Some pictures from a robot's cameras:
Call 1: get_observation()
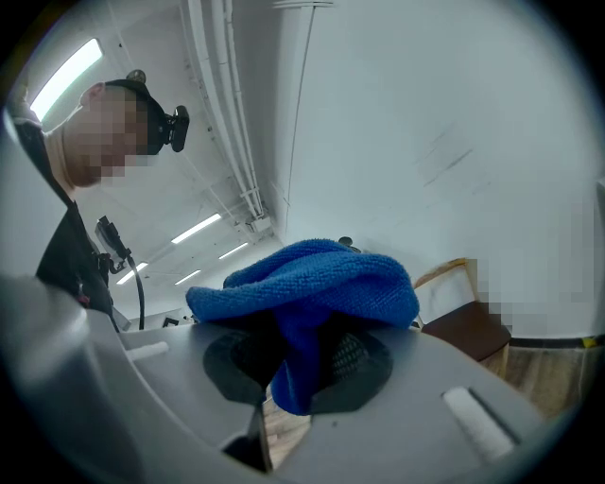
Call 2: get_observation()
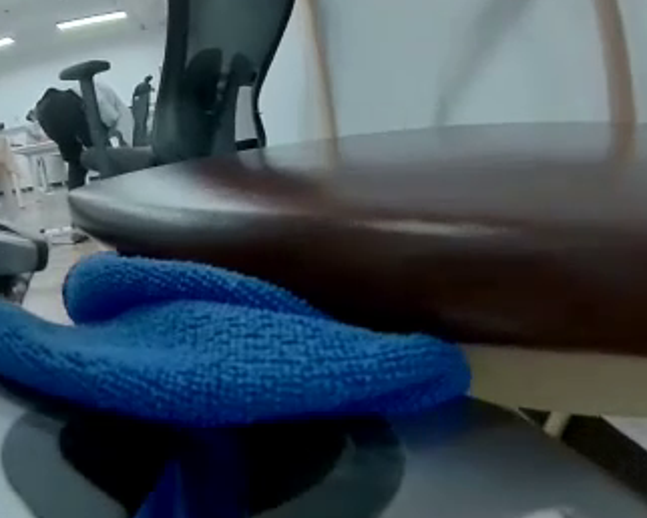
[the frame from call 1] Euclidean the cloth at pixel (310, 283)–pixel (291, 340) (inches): 1.9
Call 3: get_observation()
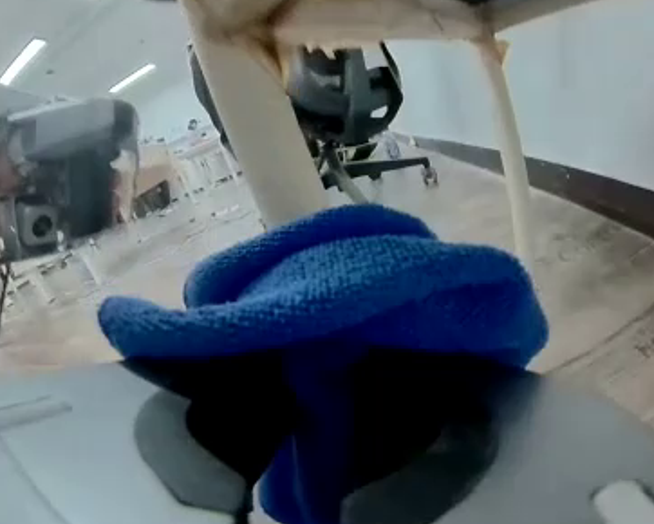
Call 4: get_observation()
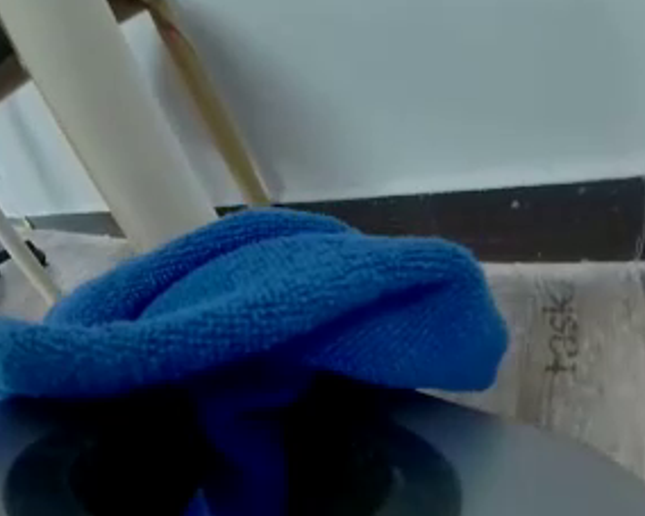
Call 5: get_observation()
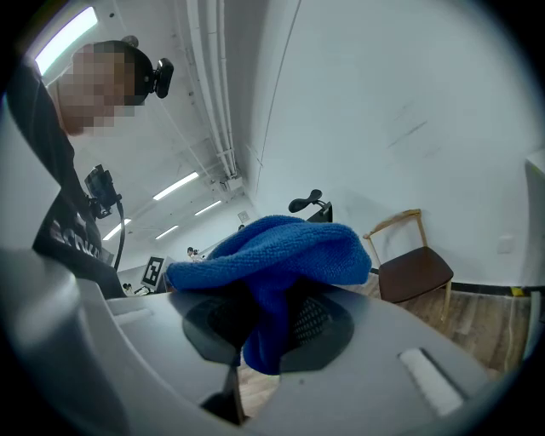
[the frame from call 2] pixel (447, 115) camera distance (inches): 20.1
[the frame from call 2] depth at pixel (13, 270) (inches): 5.2
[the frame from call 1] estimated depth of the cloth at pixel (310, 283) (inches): 2.8
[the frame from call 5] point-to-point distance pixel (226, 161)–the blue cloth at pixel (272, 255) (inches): 132.1
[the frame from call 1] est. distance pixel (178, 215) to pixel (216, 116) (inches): 107.9
